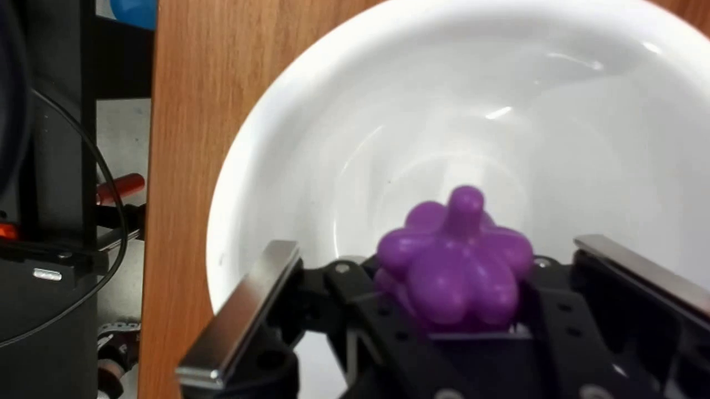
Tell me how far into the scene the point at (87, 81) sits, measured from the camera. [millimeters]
Approx. 265 mm.

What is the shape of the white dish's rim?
Round

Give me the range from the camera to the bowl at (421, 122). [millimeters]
Approx. 202 mm.

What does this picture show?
A black robotic gripper holds a shiny purple object with rounded lobes and a stem-like knob above a white bowl on a wooden surface.

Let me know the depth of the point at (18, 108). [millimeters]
Approx. 257 mm.

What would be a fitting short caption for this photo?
Gripper holding a purple object over a white bowl

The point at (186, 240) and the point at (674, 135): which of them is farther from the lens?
The point at (186, 240).

